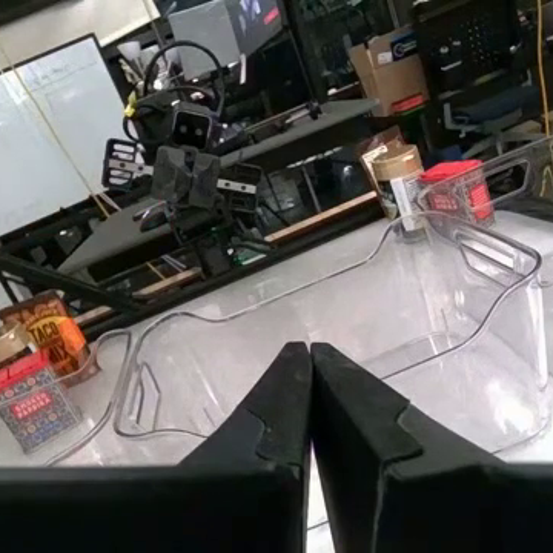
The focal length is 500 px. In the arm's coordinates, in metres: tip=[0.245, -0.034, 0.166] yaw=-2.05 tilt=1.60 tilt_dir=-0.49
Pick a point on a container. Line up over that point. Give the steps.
Container: at (426, 309)
Where the gripper would land: below the image
Gap right in the image ≈ 0.091 m
Gap up in the image ≈ 0.349 m
Image right, in the arm's axes = (cos(yaw), sin(yaw)) = (cos(-2.05), sin(-2.05)) = (-0.461, -0.887)
Image up, in the arm's axes = (-sin(yaw), cos(yaw)) = (0.887, -0.461)
Move = gap right · image right + gap up · image up = 0.091 · (-0.461, -0.887) + 0.349 · (0.887, -0.461) = (0.268, -0.242) m
Goal = tip + move = (0.245, -0.034) + (0.268, -0.242) = (0.513, -0.276) m
Distance to move = √(0.268² + (-0.242)²) = 0.361 m
Lined up already (within 0.02 m)? 0.361 ≥ 0.02, so no
